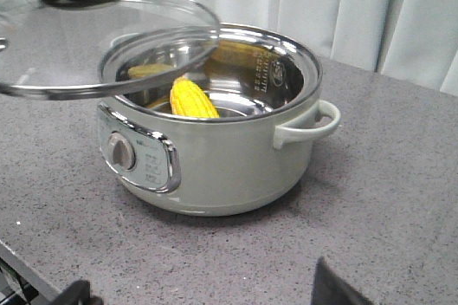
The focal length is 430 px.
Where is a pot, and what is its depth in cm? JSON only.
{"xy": [228, 165], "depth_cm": 40.3}
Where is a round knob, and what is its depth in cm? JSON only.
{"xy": [120, 149], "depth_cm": 41.8}
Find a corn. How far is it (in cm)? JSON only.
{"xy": [190, 101], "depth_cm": 48.4}
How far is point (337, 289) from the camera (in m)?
0.100
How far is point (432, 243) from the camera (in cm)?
44.5
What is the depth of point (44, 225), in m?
0.464
